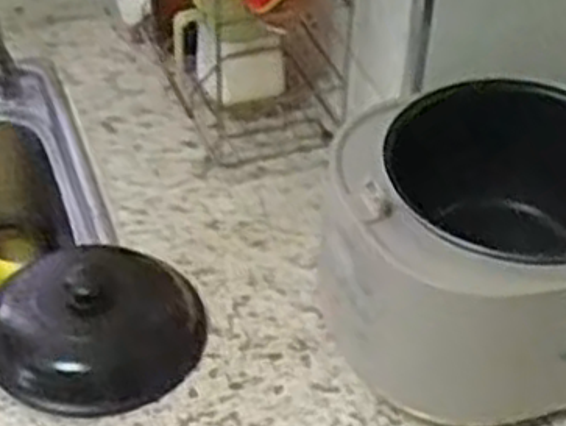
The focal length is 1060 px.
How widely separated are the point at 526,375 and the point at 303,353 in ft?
0.62

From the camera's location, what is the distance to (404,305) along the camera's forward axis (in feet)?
2.39

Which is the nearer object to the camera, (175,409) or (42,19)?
(175,409)

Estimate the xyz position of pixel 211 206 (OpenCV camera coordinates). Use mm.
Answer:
(-66, -5, 991)

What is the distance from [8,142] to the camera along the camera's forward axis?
41.39 inches

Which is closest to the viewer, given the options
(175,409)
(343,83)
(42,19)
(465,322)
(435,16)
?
(465,322)

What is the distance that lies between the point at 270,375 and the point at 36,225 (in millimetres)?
393

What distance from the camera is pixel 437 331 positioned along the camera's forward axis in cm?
73.0

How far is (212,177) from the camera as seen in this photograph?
1.01m

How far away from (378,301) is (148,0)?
0.53 metres

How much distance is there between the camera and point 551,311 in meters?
0.71

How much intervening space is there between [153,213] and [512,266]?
1.293 feet

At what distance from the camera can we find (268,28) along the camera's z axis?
0.94 metres

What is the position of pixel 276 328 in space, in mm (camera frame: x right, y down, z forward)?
(-5, 94, 870)

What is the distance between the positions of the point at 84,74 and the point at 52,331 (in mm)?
399

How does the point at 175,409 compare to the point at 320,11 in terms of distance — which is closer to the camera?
the point at 175,409

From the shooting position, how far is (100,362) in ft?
2.69

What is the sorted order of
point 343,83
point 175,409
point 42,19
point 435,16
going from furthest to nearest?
point 42,19 → point 343,83 → point 435,16 → point 175,409

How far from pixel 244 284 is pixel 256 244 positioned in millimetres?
49

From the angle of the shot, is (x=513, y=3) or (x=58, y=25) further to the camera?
(x=58, y=25)

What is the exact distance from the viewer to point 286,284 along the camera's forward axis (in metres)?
0.90

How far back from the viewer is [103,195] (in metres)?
1.00

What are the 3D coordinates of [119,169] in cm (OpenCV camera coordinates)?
(-15.3, -4.1, 102.2)
